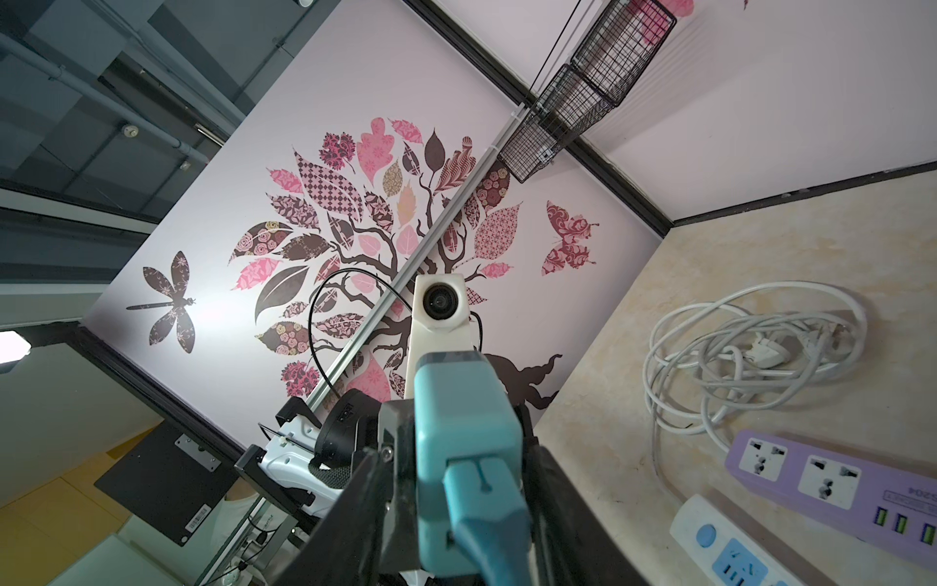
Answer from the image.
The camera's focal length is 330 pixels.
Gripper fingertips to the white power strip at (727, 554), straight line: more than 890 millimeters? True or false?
False.
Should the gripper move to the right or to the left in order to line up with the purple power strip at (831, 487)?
Right.
